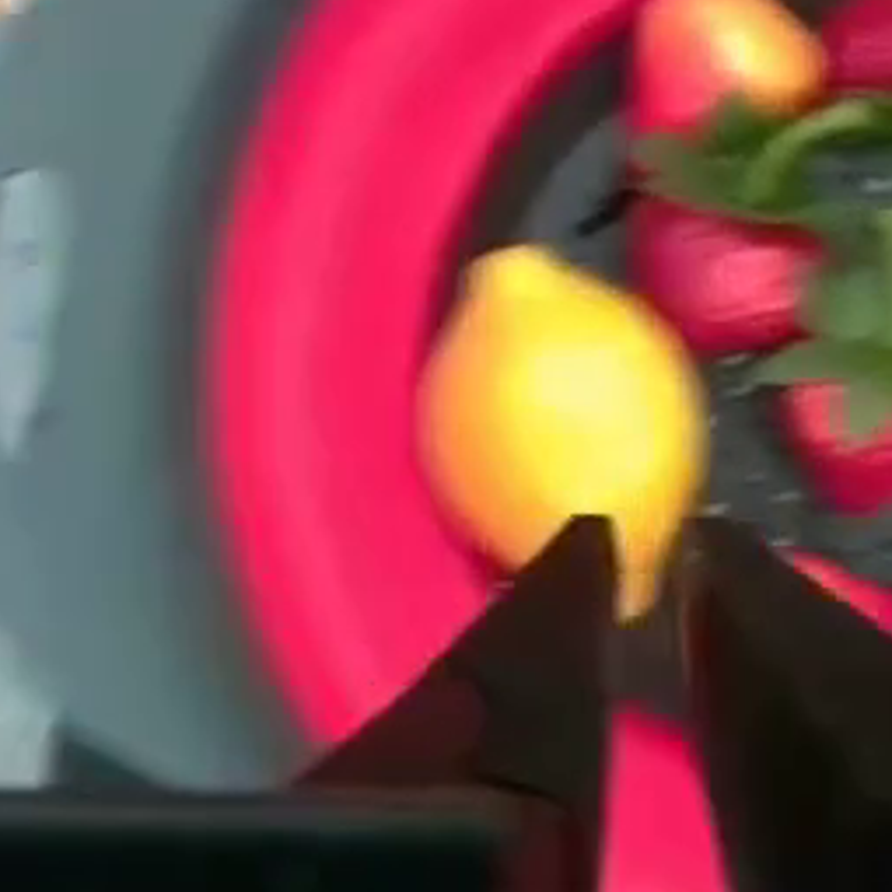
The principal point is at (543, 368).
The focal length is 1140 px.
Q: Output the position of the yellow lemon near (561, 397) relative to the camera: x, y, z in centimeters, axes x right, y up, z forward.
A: (0.3, -0.5, 17.0)
